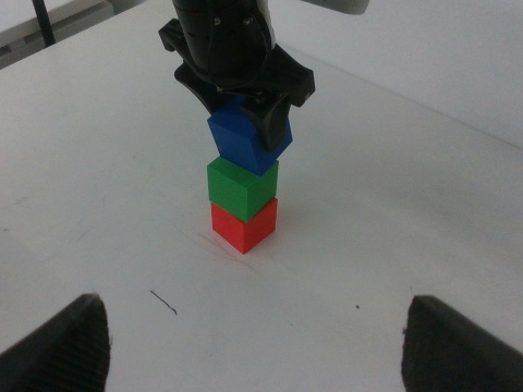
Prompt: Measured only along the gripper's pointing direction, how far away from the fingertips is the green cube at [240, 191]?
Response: 327 millimeters

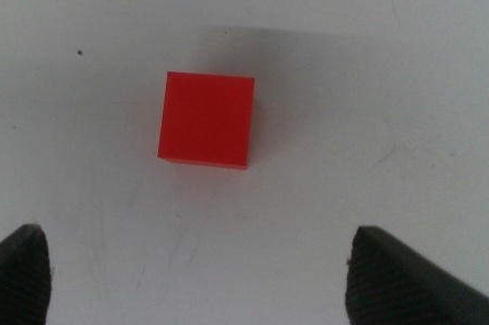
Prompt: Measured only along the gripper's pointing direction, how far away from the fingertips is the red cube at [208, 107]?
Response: 166 millimeters

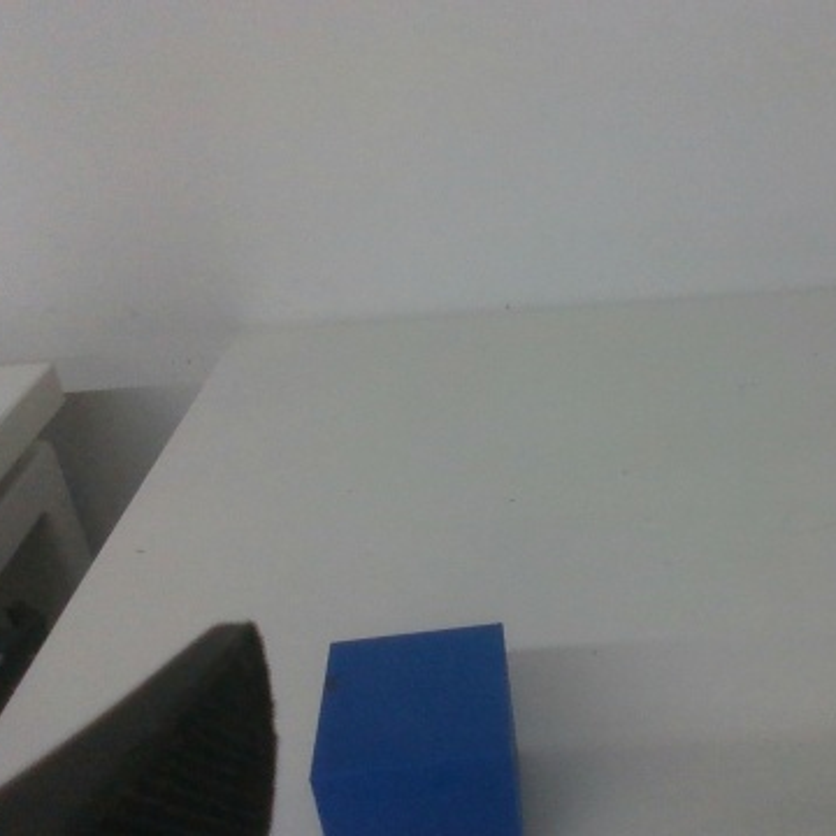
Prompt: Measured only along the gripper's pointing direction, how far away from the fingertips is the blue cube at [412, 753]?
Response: 123 millimeters

